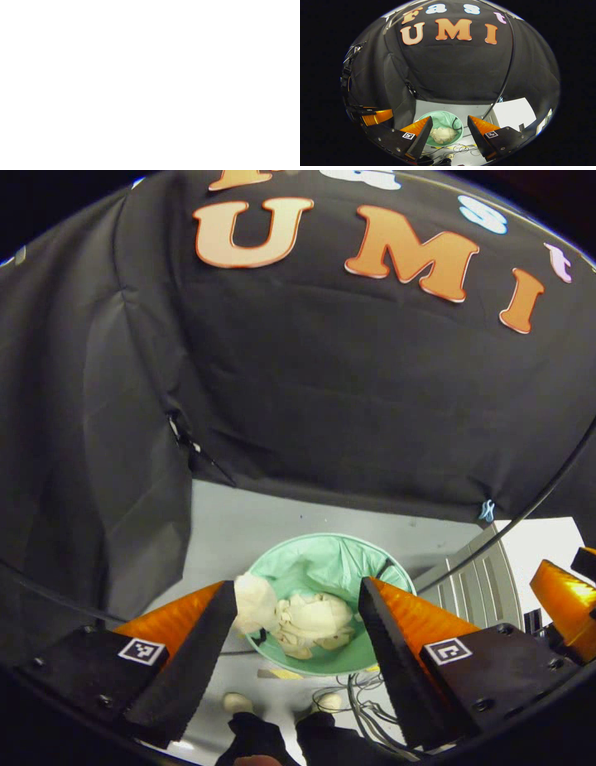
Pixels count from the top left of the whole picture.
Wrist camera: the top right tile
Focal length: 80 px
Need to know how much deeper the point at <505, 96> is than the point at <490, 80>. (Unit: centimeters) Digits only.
20.5
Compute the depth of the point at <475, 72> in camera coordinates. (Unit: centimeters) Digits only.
78.7
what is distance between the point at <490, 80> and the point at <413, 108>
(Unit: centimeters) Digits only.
119.7
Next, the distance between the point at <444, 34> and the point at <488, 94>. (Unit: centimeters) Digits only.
106.6
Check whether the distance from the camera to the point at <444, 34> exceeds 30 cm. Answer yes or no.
Yes
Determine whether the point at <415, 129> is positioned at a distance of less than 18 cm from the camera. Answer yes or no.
Yes
